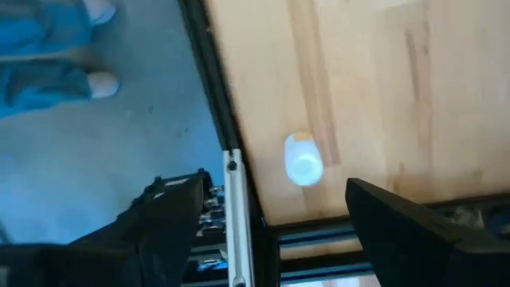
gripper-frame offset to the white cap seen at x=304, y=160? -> Right 32 millimeters, down 37 millimeters and forward 107 millimeters.
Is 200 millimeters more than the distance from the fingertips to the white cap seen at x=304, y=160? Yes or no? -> Yes.
